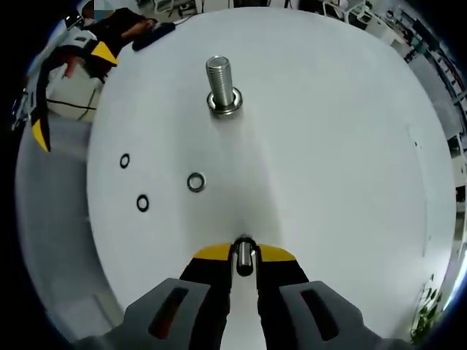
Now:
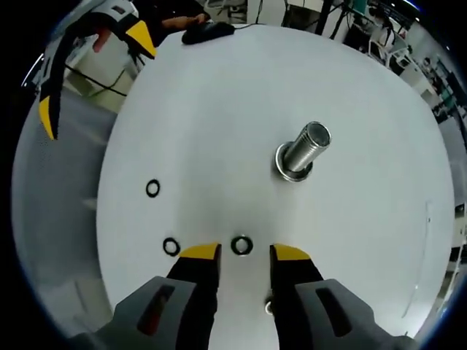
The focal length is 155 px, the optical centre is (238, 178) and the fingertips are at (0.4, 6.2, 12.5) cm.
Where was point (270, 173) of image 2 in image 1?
[210, 119]
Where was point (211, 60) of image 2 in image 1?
[160, 56]
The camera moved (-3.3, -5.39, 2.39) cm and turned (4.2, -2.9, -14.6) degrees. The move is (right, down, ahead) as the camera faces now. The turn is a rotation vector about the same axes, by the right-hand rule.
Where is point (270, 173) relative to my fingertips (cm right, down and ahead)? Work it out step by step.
In image 1: (210, 119)
Lens distortion: too large to triangulate
Depth by eye ≈ 14.1 cm
Right of the camera = (x - centre x) · depth / focal length = (270 - 238) · 14.1 / 155 = 2.9 cm
Down from the camera = (y - centre y) · depth / focal length = (173 - 178) · 14.1 / 155 = -0.5 cm
Offset = (right, down, depth) - fingertips = (2.9, -0.5, 14.1) - (0.4, 6.2, 12.5) = (2.5, -6.7, 1.6) cm
Between the fingers? no
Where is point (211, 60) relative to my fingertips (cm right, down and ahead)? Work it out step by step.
In image 1: (160, 56)
Lens distortion: too large to triangulate
Depth by eye ≈ 18.5 cm
Right of the camera ≈ -4.1 cm
Down from the camera ≈ -18.0 cm
Offset = (right, down, depth) - fingertips = (-4.1, -18.0, 18.5) - (0.4, 6.2, 12.5) = (-4.5, -24.2, 6.0) cm
Between the fingers? no
